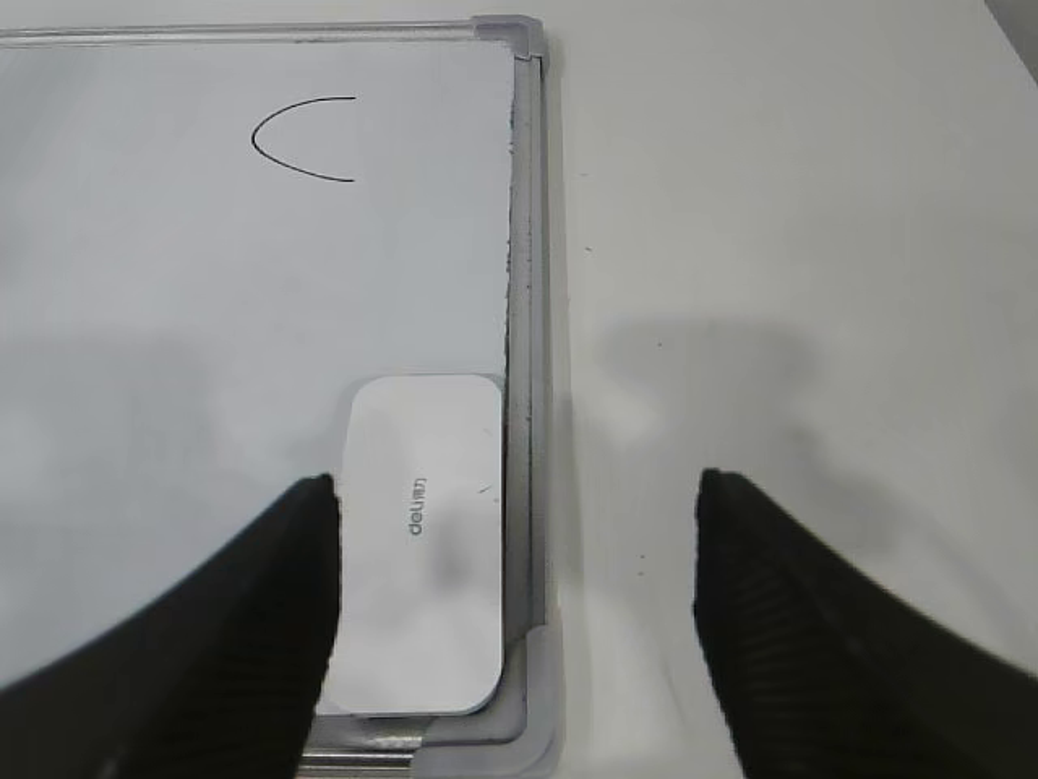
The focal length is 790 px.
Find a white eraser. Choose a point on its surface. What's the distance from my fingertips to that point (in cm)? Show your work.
Where the fingertips would meet: at (515, 527), depth ≈ 12.1 cm
White eraser: at (419, 649), depth ≈ 27.3 cm
Ahead = object depth − fingertip depth = 27.3 − 12.1 = 15.2 cm
Right of the fingertips ≈ -3.4 cm
Down from the fingertips ≈ 7.4 cm
Straight-line distance = √(ahead² + right² + down²) = √(15.2² + (-3.4)² + 7.4²) = 17.2 cm
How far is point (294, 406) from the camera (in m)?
0.367
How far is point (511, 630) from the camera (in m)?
0.301
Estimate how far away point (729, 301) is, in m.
0.408
